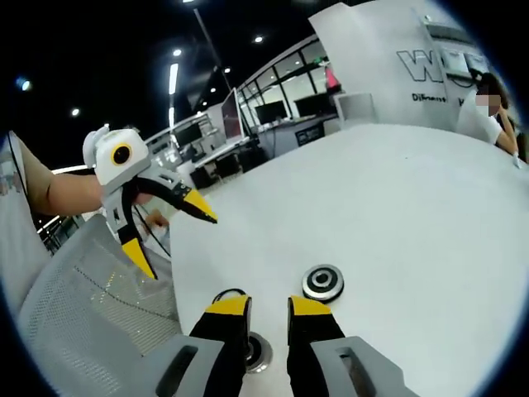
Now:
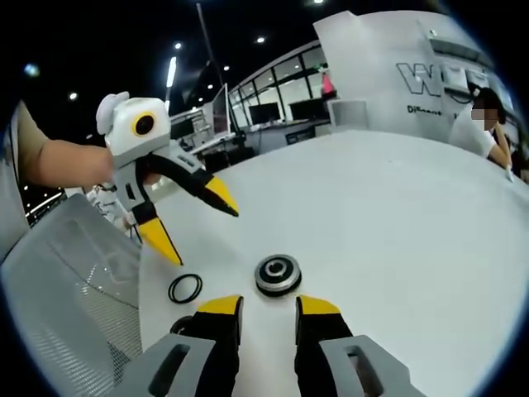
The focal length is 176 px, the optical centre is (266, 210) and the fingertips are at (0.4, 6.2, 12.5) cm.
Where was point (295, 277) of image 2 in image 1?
[339, 287]
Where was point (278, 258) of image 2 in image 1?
[323, 268]
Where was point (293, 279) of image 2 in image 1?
[338, 288]
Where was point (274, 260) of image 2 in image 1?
[320, 270]
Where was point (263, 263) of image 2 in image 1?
[309, 273]
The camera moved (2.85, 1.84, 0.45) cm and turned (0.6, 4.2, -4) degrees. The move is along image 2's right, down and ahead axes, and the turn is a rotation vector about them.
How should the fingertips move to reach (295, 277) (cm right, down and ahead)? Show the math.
Match in image 1: (339, 287)
Lens distortion: too large to triangulate
Estimated depth ~ 14.1 cm
Right of the camera ~ 2.5 cm
Down from the camera ~ 5.8 cm
Offset = (right, down, depth) - fingertips = (2.5, 5.8, 14.1) - (0.4, 6.2, 12.5) = (2.1, -0.4, 1.6) cm
Between the fingers? no
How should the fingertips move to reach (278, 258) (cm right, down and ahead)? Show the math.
Match in image 1: (323, 268)
Lens distortion: too large to triangulate
Estimated depth ~ 16.3 cm
Right of the camera ~ 1.1 cm
Down from the camera ~ 4.6 cm
Offset = (right, down, depth) - fingertips = (1.1, 4.6, 16.3) - (0.4, 6.2, 12.5) = (0.7, -1.6, 3.8) cm
Between the fingers? no
